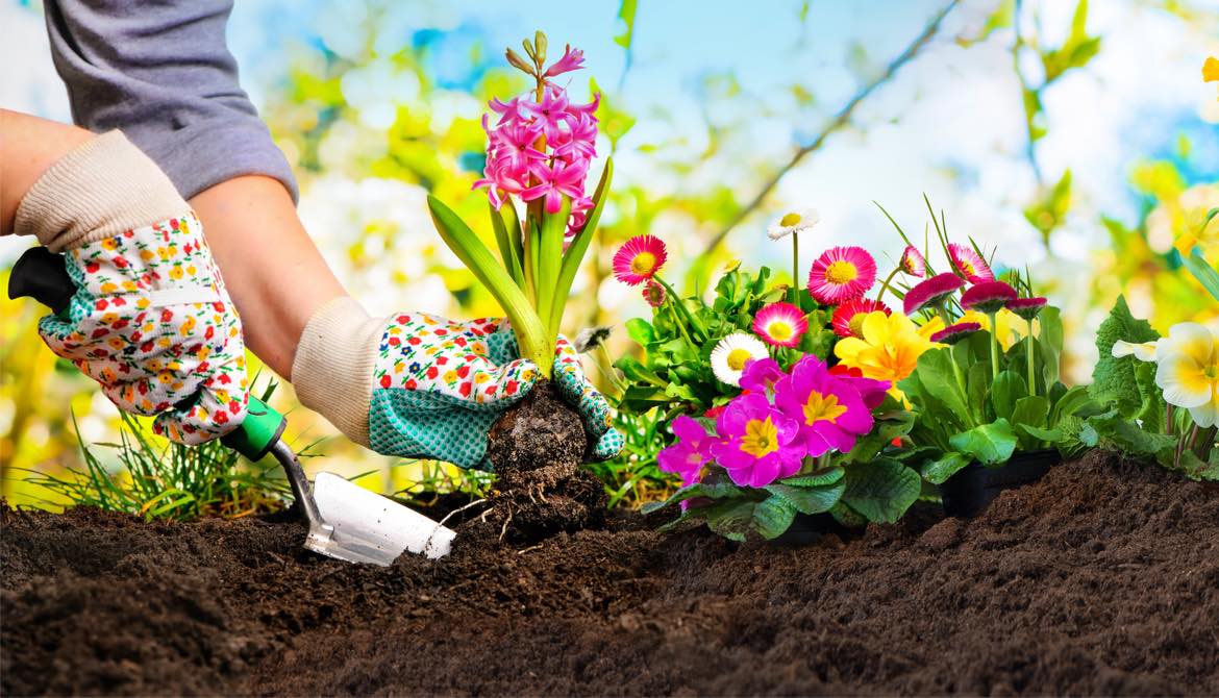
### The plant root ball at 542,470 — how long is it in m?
The estimated length of the plant root ball at 542,470 is 0.086 m.

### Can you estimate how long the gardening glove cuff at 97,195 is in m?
The maximum extent of the gardening glove cuff at 97,195 is roughly 0.084 m.

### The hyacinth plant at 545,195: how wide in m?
In reality, the hyacinth plant at 545,195 is 0.101 m wide.

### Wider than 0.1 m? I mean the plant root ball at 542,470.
No.

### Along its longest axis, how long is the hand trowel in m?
Lengthwise, the hand trowel comes in at around 0.290 m.

